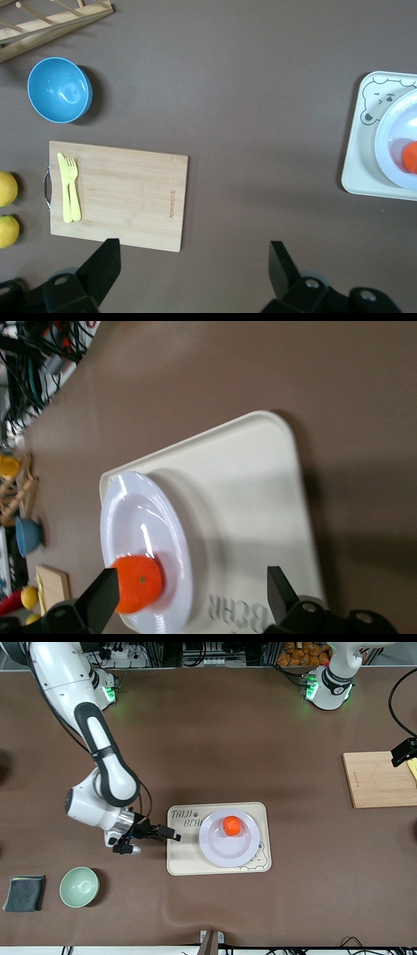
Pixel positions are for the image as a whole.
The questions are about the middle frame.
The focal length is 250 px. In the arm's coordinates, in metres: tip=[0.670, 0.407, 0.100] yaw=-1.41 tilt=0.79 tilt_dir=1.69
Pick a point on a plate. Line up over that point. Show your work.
Plate: at (139, 530)
Spot straight below the gripper: (273, 535)
Error right in the picture ≈ -0.210 m
Error up in the picture ≈ -0.032 m
Picture right, in the arm's axes = (cos(yaw), sin(yaw)) = (cos(-1.41), sin(-1.41)) = (0.160, -0.987)
Picture up, in the arm's axes = (-sin(yaw), cos(yaw)) = (0.987, 0.160)
Move = error right × picture right + error up × picture up = -0.210 × (0.160, -0.987) + (-0.032) × (0.987, 0.160) = (-0.065, 0.202) m
New position = tip + move = (0.670, 0.407) + (-0.065, 0.202) = (0.605, 0.609) m
Length of the move = √((-0.065)² + 0.202²) = 0.212 m
Lined up already (within 0.02 m)? 0.212 ≥ 0.02, so no
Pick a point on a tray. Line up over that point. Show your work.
Tray: at (254, 510)
Spot straight below the gripper: (273, 535)
Error right in the picture ≈ -0.021 m
Error up in the picture ≈ 0.021 m
Picture right, in the arm's axes = (cos(yaw), sin(yaw)) = (cos(-1.41), sin(-1.41)) = (0.160, -0.987)
Picture up, in the arm's axes = (-sin(yaw), cos(yaw)) = (0.987, 0.160)
Move = error right × picture right + error up × picture up = -0.021 × (0.160, -0.987) + 0.021 × (0.987, 0.160) = (0.017, 0.024) m
New position = tip + move = (0.670, 0.407) + (0.017, 0.024) = (0.687, 0.431) m
Length of the move = √(0.017² + 0.024²) = 0.029 m
Lined up already (within 0.02 m)? 0.029 ≥ 0.02, so no
